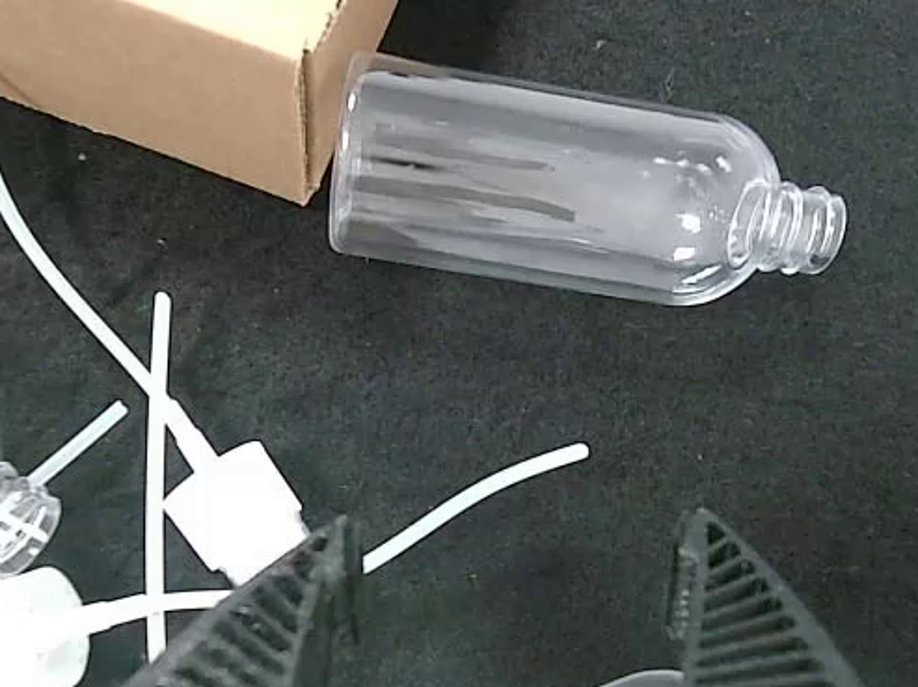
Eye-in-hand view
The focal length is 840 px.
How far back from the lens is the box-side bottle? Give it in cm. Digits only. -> 17.3
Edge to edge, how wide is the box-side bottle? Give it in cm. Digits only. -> 4.1
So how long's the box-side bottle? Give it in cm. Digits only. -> 11.2
